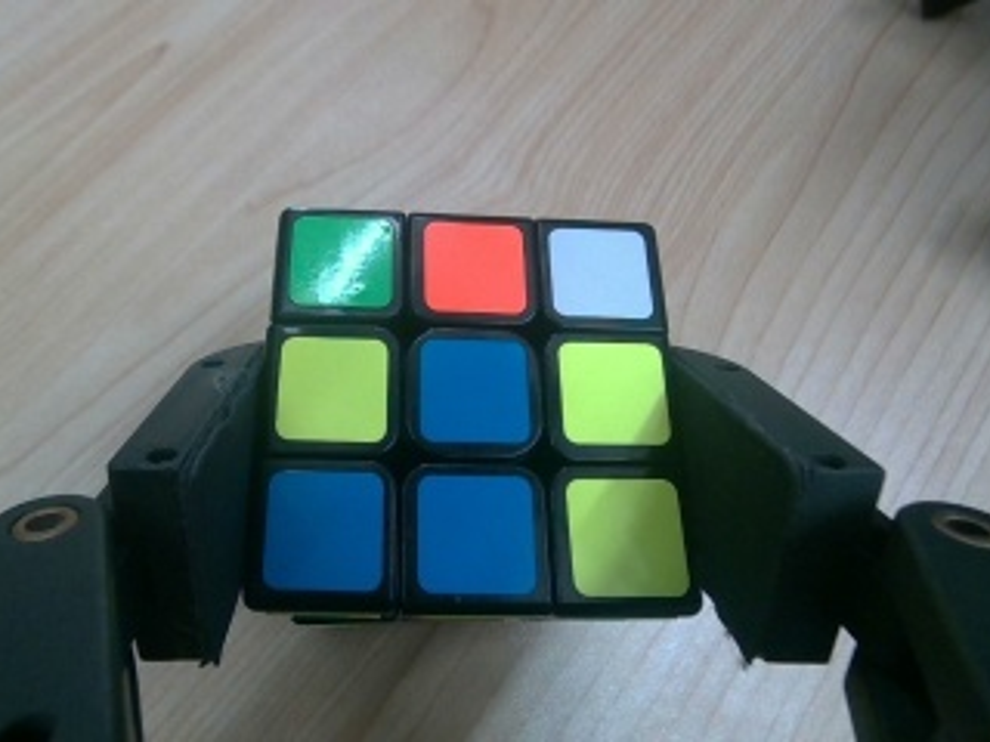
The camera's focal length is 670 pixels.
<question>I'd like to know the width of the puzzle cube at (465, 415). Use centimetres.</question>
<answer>5.3 cm</answer>
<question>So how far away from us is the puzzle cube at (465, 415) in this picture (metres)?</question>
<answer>0.085 m</answer>
